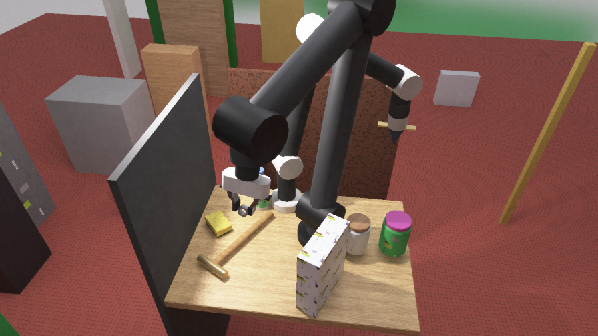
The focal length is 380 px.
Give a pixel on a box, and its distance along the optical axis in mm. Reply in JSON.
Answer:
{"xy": [321, 264], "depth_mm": 908}

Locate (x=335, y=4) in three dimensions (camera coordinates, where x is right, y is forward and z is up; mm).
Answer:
(83, 874, 375)

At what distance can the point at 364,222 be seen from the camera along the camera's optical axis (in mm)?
1159

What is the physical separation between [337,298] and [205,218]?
0.510 metres

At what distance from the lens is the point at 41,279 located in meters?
2.057

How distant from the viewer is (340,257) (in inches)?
41.54

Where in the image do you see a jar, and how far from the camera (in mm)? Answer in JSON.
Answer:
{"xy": [395, 233], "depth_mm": 1137}

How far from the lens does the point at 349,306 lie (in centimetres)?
107.0

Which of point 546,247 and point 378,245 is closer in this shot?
point 378,245

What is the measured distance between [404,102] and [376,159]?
1.663 feet

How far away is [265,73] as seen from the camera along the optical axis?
1.546 m

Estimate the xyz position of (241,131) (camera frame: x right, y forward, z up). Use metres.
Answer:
(-0.112, 0.740, 0.072)

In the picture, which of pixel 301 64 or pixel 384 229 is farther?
pixel 384 229

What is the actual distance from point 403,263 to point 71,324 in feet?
5.414

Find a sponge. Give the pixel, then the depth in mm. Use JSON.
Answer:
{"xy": [218, 223], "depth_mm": 1268}

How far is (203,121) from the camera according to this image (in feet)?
4.190

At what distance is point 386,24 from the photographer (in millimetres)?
893

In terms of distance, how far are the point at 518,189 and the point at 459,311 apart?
2.690ft

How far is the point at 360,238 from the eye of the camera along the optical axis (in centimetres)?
115.4

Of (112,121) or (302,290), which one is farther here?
(112,121)
